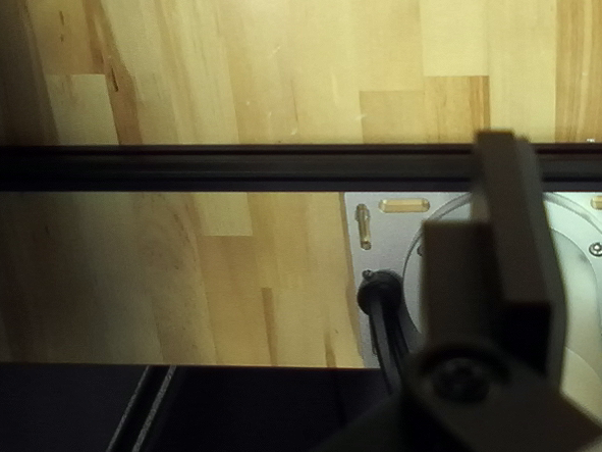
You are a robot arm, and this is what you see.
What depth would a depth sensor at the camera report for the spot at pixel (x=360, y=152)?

Approximately 23.6 inches.

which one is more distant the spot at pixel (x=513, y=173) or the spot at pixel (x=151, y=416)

The spot at pixel (x=151, y=416).

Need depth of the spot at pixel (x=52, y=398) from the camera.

Approximately 37.0 inches.

